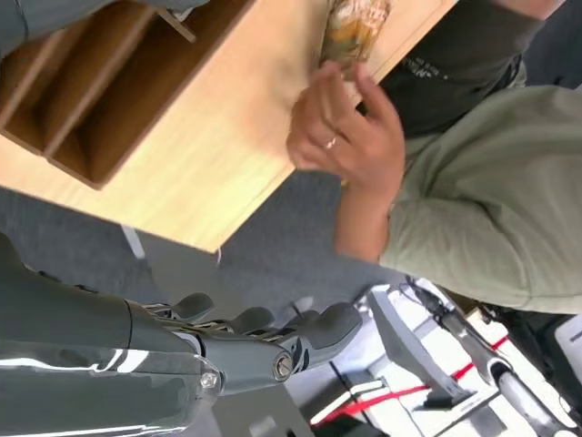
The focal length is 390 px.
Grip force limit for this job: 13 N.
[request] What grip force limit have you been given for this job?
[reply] 13 N.
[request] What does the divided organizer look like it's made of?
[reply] It looks like it's made of brown wood.
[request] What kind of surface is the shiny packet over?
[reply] It is over a light-coloured wooden tabletop.
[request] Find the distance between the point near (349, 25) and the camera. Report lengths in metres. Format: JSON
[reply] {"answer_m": 0.39}
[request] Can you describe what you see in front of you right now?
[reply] A person in a loose olive-green sleeve is reaching over a light wooden table, with their hand by a small, shiny patterned packet. A brown divided organizer sits on the table at the upper left, and dark robotic fingers extend into view at the lower left. Behind them are a dark grey floor and some white and red equipment at the lower right.
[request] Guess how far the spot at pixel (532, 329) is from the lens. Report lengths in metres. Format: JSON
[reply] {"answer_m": 1.18}
